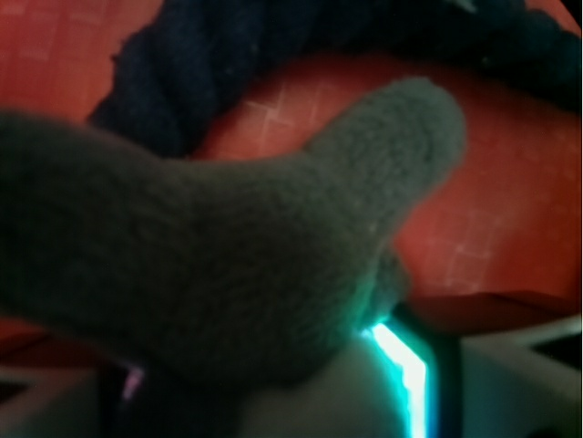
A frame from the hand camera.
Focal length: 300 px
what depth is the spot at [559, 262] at around 70mm
